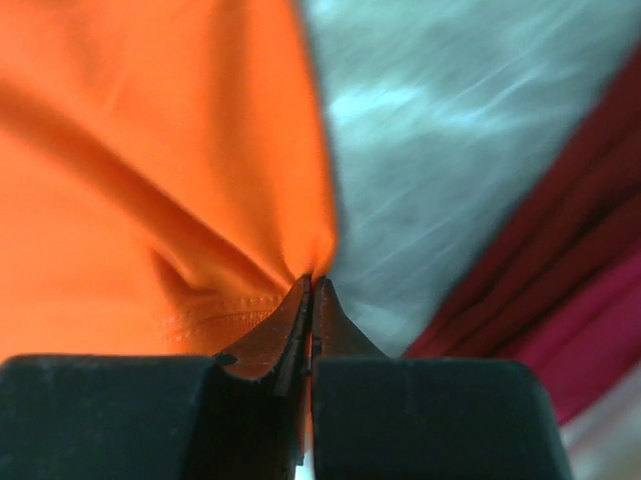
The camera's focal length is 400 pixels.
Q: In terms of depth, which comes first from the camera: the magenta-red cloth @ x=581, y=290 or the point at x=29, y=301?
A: magenta-red cloth @ x=581, y=290
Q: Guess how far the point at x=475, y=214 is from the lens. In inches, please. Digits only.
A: 5.2
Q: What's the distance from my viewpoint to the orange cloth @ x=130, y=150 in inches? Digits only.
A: 5.2
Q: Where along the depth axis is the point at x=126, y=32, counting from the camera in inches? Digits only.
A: 4.4
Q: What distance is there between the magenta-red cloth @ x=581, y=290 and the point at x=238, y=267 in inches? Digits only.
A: 4.6
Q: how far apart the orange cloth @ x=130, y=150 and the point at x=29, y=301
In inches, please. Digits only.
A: 3.9
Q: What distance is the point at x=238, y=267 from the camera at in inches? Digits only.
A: 6.0
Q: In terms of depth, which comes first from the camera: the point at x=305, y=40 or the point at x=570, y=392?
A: point at x=305, y=40
